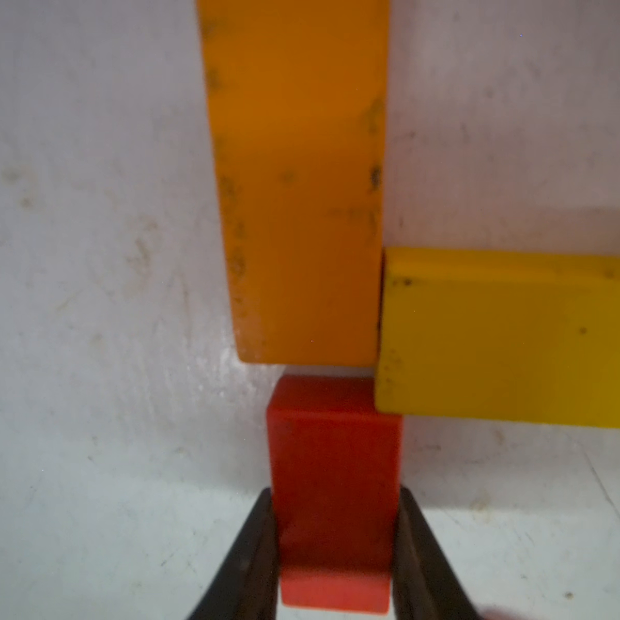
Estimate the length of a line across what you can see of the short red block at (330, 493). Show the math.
True size ≈ 2.9 cm
Endpoints: (272, 492), (398, 496)
Apparent size = √((398 - 272)² + (496 - 492)²) = 126 px
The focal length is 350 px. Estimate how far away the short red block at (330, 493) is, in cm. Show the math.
Depth = focal length × true size / apparent size = 350 × 2.9 / 126 = 8.1 cm
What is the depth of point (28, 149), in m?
0.071
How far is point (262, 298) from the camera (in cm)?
6.6
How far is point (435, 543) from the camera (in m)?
0.072
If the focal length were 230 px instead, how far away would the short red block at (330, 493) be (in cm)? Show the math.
Depth = focal length × true size / apparent size = 230 × 2.9 / 126 = 5.3 cm
